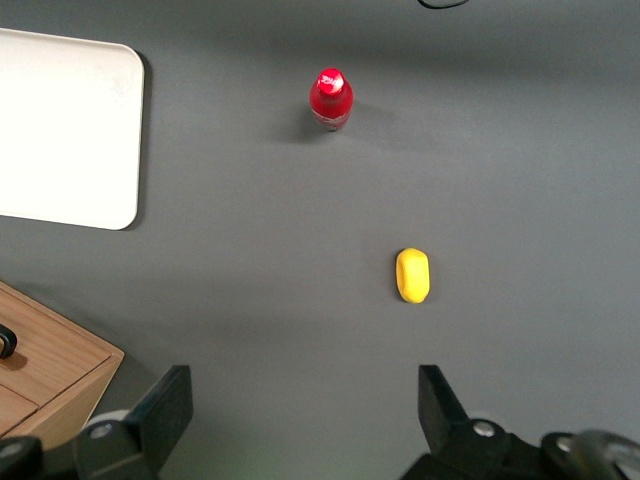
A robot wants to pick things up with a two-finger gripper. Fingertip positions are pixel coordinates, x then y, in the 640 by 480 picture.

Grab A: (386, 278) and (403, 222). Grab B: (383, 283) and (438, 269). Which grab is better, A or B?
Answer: B

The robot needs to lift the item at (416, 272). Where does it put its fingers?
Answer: [[389, 274], [431, 273]]

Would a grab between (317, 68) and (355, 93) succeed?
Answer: Yes

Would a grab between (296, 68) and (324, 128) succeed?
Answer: No

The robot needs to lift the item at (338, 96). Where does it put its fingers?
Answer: [[320, 58], [344, 120]]

